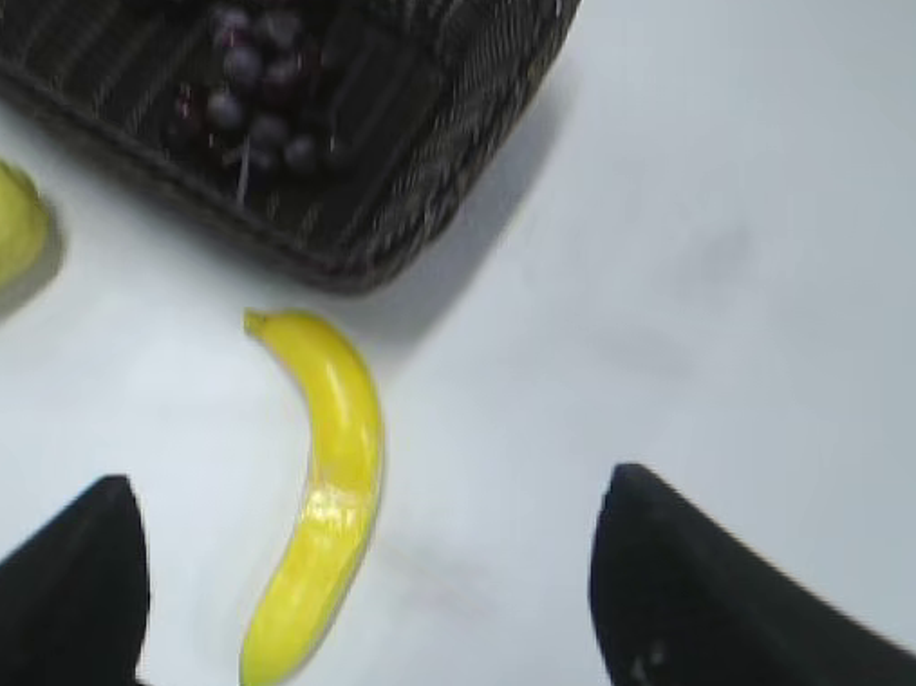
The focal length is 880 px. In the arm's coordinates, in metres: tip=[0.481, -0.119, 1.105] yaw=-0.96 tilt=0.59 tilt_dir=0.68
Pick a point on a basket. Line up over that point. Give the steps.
Basket: pixel (400, 230)
Where the gripper would land: (396, 517)
Gap right in the picture ≈ 0.004 m
Gap up in the picture ≈ 0.113 m
Picture right, in the arm's axes = (cos(yaw), sin(yaw)) = (cos(-0.96), sin(-0.96)) = (0.574, -0.819)
Picture up, in the arm's axes = (-sin(yaw), cos(yaw)) = (0.819, 0.574)
Move = gap right · picture right + gap up · picture up = 0.004 · (0.574, -0.819) + 0.113 · (0.819, 0.574) = (0.095, 0.062) m
Goal = tip + move = (0.481, -0.119) + (0.095, 0.062) = (0.576, -0.057) m
Distance to move = √(0.095² + 0.062²) = 0.113 m
Lined up before moving (within 0.02 m)? 0.113 ≥ 0.02, so no
